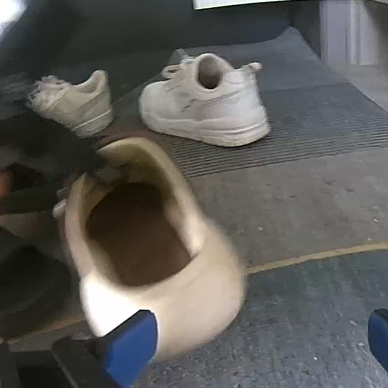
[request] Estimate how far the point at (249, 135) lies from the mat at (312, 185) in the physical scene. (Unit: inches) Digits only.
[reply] 5.7
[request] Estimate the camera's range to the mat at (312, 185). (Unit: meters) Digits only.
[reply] 0.497
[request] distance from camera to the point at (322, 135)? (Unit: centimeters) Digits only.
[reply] 60.6
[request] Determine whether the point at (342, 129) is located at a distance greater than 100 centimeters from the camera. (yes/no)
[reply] No
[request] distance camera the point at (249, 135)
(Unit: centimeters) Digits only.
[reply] 60.0
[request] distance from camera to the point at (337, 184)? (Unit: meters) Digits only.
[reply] 0.490
